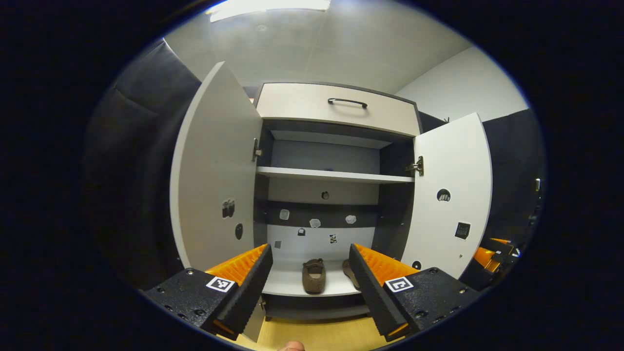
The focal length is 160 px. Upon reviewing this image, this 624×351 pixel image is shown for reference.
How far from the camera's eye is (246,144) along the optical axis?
30.4cm

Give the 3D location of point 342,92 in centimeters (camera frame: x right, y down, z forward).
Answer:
(9.2, -28.8, 39.1)

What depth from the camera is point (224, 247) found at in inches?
8.07

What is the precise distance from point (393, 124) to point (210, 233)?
522mm

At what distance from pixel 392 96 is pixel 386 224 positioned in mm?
543

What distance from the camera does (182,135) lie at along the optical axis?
11.9 cm

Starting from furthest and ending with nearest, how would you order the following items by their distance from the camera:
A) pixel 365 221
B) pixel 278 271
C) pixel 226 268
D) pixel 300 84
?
pixel 365 221 > pixel 278 271 > pixel 300 84 > pixel 226 268

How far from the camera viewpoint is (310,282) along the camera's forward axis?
37.3cm

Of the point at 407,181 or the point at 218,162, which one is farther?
the point at 407,181

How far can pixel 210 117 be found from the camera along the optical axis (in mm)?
158

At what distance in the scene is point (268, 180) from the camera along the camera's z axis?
63.1 centimetres

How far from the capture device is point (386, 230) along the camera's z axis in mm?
542

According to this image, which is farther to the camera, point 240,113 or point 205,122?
point 240,113

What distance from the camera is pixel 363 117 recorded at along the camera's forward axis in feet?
1.278

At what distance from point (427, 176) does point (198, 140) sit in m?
0.505

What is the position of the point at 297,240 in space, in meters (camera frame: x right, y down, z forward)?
(-0.062, 0.305, 0.624)

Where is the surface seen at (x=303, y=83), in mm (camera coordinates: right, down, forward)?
(-24, -328, 392)

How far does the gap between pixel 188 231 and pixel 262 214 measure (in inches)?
15.77

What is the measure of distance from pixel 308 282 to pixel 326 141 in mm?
588

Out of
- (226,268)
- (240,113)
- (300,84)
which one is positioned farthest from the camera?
(300,84)

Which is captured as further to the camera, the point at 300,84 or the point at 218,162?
the point at 300,84

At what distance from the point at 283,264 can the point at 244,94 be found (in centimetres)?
68.3

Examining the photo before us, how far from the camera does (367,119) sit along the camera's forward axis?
1.279 ft
